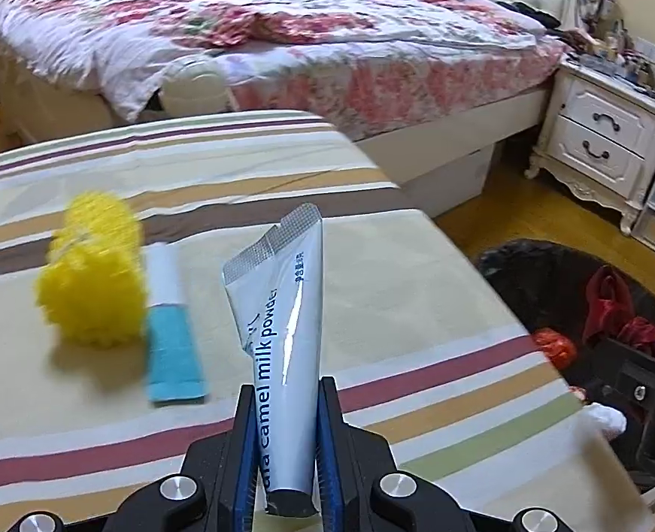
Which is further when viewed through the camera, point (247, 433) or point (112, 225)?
point (112, 225)

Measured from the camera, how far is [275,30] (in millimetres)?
697

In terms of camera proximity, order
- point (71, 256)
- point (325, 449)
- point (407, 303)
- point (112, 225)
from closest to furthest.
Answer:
point (325, 449) → point (71, 256) → point (112, 225) → point (407, 303)

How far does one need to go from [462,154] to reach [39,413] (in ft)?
4.461

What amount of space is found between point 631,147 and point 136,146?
1783 mm

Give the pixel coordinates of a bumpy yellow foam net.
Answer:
[92,280]

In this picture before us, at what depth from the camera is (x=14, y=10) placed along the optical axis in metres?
1.184

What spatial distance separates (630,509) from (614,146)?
1.780 metres

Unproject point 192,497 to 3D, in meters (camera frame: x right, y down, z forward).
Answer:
(-0.023, 0.040, 0.070)

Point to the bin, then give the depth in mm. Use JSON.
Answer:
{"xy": [513, 269], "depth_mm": 426}

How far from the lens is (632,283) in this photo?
1.334 ft

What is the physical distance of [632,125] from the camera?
56.21 inches

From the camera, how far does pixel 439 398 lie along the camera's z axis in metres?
0.194

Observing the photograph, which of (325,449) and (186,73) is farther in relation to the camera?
(186,73)

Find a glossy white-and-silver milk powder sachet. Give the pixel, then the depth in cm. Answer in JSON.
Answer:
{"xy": [280, 352], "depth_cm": 11.7}

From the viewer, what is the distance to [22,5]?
1.203 metres

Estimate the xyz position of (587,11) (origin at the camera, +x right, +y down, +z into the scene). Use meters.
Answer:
(1.195, -1.145, 1.602)

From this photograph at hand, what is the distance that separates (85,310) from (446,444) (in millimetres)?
160

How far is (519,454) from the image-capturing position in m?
0.175

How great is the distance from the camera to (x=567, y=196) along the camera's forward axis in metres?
1.789

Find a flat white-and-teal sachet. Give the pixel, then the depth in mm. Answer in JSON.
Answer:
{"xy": [171, 340], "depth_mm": 191}
